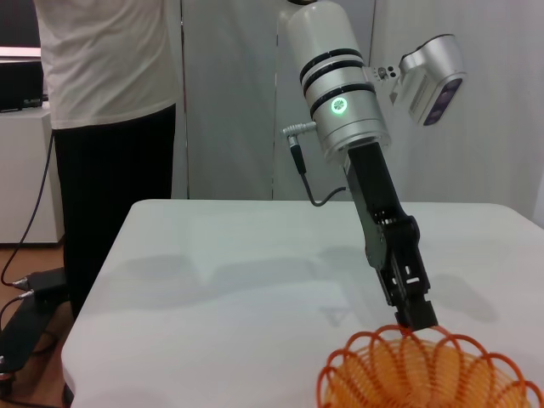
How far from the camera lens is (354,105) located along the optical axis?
1.404 ft

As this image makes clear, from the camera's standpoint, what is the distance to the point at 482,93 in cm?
112.2

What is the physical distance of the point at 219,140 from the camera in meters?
1.999

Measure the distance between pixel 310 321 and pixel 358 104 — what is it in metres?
0.208

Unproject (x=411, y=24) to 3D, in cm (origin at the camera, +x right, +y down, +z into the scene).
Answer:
(38.5, -52.1, 149.0)

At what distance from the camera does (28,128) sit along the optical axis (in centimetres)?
190.2

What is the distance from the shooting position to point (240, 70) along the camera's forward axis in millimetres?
1910

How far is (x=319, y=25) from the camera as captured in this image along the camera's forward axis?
443mm

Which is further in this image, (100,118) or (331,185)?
(331,185)

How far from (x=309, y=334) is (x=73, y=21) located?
80.8 cm

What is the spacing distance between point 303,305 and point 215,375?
0.135 m

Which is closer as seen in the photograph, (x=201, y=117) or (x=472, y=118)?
(x=472, y=118)

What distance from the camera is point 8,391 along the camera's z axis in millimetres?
1360

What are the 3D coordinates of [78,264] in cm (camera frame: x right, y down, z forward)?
(-51.1, 15.2, 133.0)

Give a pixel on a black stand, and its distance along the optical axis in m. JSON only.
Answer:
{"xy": [31, 301], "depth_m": 1.612}

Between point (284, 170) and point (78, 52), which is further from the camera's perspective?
point (284, 170)

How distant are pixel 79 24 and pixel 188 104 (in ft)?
3.140

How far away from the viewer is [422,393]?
0.367 metres
